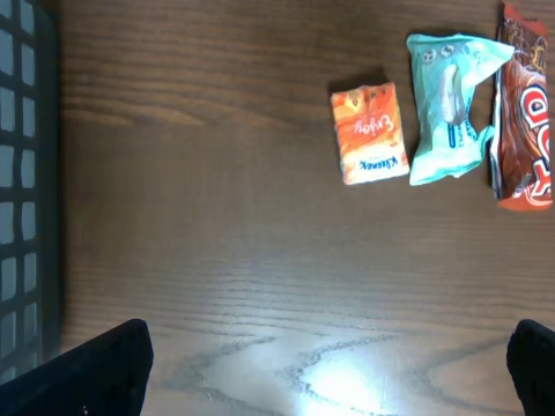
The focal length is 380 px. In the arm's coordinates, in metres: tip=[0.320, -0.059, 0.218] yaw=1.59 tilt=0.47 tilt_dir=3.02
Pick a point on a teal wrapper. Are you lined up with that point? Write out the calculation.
Teal wrapper: pixel (456, 59)
Spot straight below the gripper: (309, 250)
Error right in the picture ≈ 0.109 m
Error up in the picture ≈ 0.150 m
Picture right, in the arm's axes = (cos(yaw), sin(yaw)) = (cos(1.59), sin(1.59)) = (-0.019, 1.000)
Picture up, in the arm's axes = (-sin(yaw), cos(yaw)) = (-1.000, -0.019)
Move = error right * picture right + error up * picture up = 0.109 * (-0.019, 1.000) + 0.150 * (-1.000, -0.019) = (-0.152, 0.106) m
New position = tip + move = (0.320, -0.059) + (-0.152, 0.106) = (0.168, 0.047) m
Distance to move = sqrt((-0.152)^2 + 0.106^2) = 0.185 m
Lined up (within 0.02 m)? 0.185 >= 0.02, so no
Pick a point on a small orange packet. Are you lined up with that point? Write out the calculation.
Small orange packet: pixel (365, 109)
Spot straight below the gripper: (309, 250)
Error right in the picture ≈ 0.042 m
Error up in the picture ≈ 0.114 m
Picture right, in the arm's axes = (cos(yaw), sin(yaw)) = (cos(1.59), sin(1.59)) = (-0.019, 1.000)
Picture up, in the arm's axes = (-sin(yaw), cos(yaw)) = (-1.000, -0.019)
Move = error right * picture right + error up * picture up = 0.042 * (-0.019, 1.000) + 0.114 * (-1.000, -0.019) = (-0.115, 0.040) m
New position = tip + move = (0.320, -0.059) + (-0.115, 0.040) = (0.205, -0.019) m
Distance to move = sqrt((-0.115)^2 + 0.040^2) = 0.122 m
Lined up (within 0.02 m)? 0.122 >= 0.02, so no
